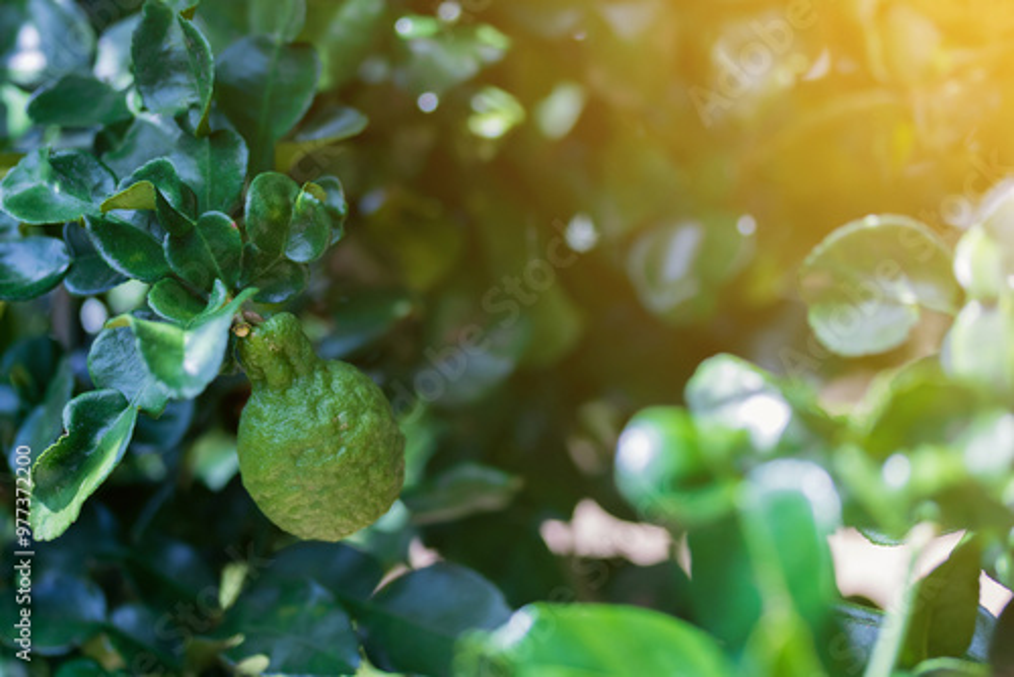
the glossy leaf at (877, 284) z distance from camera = 45.4 cm.
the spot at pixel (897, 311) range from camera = 45.0 cm.
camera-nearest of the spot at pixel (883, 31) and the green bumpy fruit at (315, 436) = The green bumpy fruit at (315, 436).
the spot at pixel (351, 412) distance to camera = 45.3 cm.
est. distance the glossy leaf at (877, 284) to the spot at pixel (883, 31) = 16.4 cm.
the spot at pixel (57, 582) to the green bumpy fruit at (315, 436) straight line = 18.9 cm.
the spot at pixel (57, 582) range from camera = 57.9 cm.
